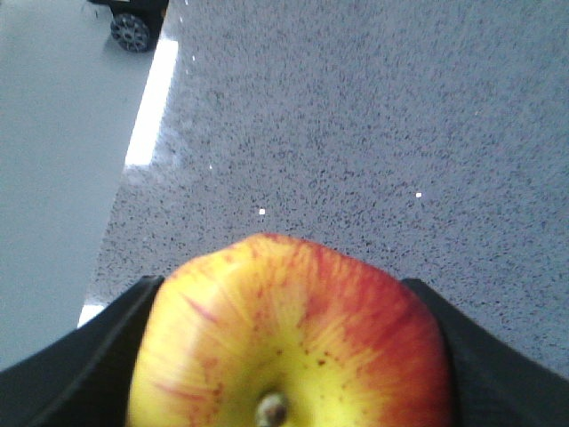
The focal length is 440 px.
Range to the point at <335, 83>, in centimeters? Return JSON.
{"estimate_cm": 46.2}
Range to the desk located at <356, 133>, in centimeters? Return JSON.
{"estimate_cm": 42.3}
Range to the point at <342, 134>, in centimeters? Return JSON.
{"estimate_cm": 42.3}
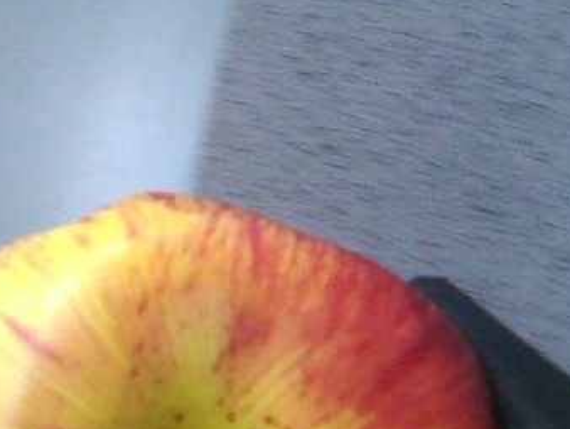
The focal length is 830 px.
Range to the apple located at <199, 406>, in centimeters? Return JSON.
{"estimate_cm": 8.7}
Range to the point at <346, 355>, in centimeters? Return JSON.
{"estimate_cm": 9.0}
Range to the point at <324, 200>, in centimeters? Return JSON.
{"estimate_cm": 37.3}
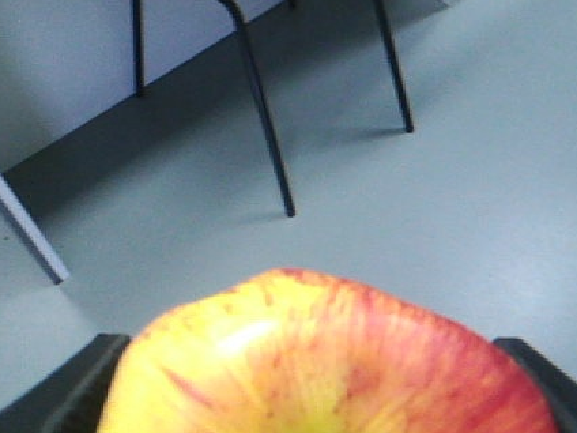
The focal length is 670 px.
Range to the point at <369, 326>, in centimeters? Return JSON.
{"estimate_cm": 9.5}
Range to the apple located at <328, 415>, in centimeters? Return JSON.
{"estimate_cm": 9.0}
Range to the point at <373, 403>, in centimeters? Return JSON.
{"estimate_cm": 9.0}
